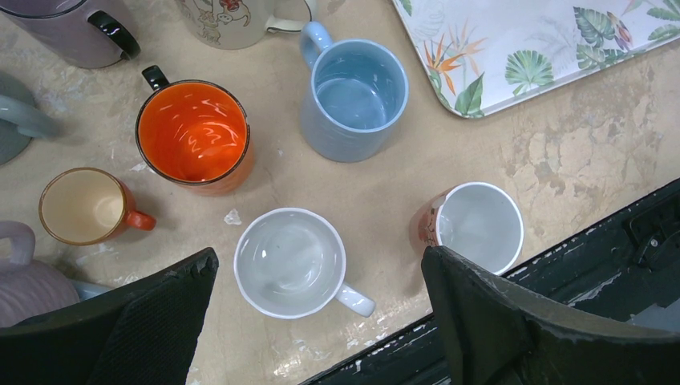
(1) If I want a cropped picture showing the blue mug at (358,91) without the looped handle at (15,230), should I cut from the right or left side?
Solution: left
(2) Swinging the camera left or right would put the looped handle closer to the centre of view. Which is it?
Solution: left
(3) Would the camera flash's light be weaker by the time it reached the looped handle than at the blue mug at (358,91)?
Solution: no
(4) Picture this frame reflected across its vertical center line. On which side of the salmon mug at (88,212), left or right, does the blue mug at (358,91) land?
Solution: left
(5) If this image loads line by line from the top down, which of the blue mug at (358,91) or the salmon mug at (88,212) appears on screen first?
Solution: the blue mug
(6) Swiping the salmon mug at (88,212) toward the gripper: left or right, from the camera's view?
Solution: right
